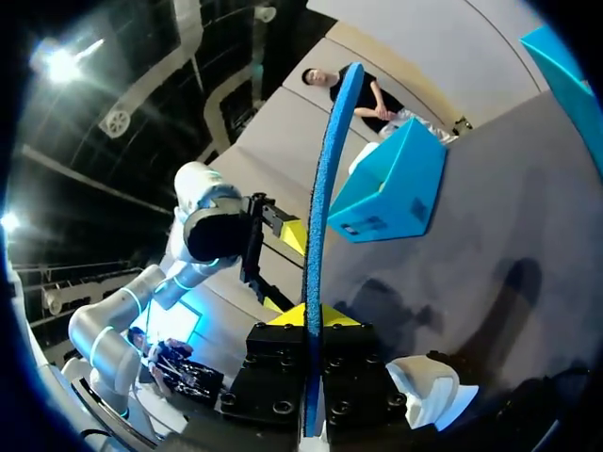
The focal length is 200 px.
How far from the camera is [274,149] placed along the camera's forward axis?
181.6 cm

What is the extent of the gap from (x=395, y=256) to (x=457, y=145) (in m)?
0.367

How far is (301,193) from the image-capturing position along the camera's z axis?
1889 mm

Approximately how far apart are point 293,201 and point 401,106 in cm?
139.1

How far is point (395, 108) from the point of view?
4.763 ft

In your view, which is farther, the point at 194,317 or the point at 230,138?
the point at 230,138

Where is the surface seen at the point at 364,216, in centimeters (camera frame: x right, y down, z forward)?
(12.3, -3.9, 48.0)

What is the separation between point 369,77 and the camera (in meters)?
1.381

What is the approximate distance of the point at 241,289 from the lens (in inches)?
69.68

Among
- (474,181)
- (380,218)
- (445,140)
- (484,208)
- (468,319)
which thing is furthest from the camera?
(445,140)

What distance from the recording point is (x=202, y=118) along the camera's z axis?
369.0 cm

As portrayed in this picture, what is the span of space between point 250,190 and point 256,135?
0.612 meters

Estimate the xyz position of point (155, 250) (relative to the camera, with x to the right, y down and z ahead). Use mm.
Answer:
(-4848, 589, 4621)

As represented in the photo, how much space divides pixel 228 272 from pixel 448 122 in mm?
2890

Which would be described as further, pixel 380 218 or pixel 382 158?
pixel 382 158

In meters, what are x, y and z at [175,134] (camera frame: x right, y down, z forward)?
(-3.225, -2.268, 3.359)

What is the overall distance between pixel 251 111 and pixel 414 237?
5.756 meters

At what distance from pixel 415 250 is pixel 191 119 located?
5121mm

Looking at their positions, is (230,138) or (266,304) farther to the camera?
(230,138)

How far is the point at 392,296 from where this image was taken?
1.202 ft

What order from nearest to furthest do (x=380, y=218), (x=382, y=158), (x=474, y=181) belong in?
(x=474, y=181) < (x=380, y=218) < (x=382, y=158)

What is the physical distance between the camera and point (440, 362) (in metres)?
0.136

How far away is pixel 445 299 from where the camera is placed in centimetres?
24.5
